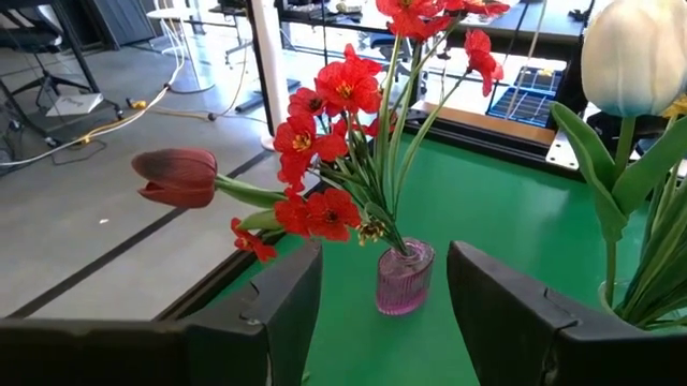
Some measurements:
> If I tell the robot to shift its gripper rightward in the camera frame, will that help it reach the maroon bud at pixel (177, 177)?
No
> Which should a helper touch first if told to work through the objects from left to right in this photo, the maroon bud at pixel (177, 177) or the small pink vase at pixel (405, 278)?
The maroon bud
